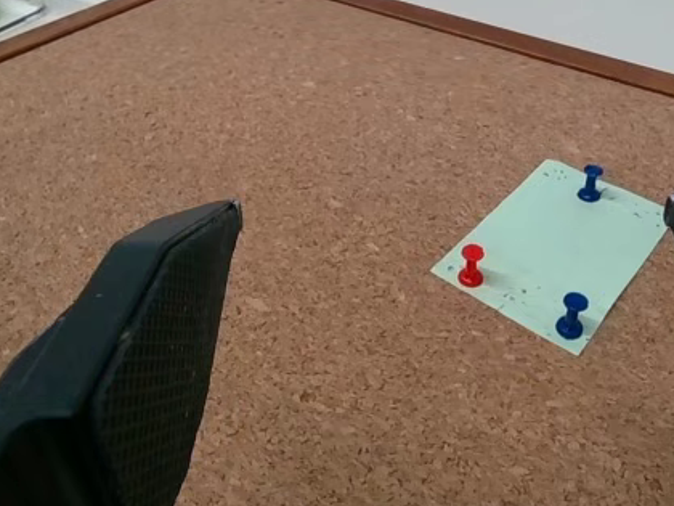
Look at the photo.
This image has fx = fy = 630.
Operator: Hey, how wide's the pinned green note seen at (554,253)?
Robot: ~49 mm.
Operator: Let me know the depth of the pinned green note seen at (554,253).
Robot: ~201 mm.
